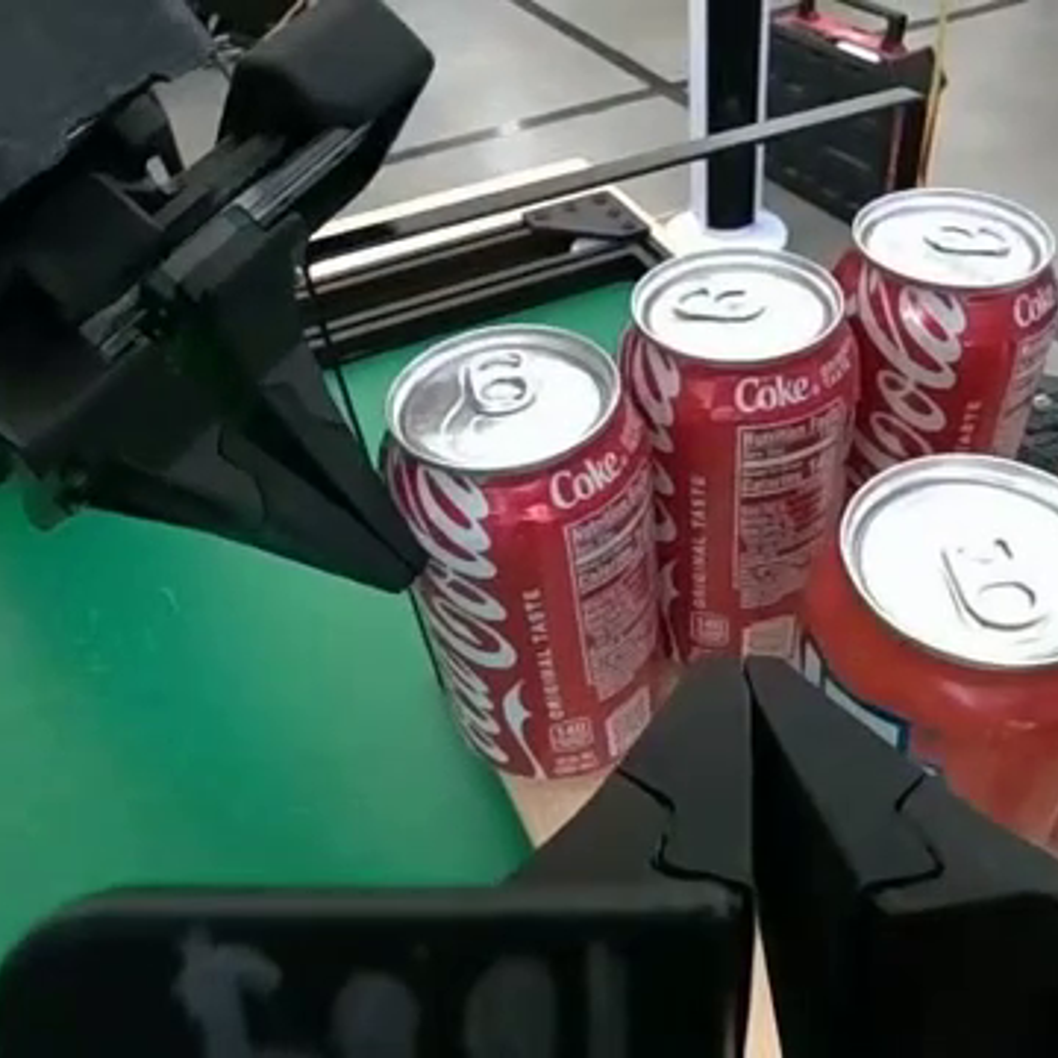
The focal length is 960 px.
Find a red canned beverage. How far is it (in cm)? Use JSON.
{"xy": [512, 456], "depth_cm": 20.6}
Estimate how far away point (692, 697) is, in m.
0.09
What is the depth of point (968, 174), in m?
2.56
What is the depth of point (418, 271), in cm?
56.6
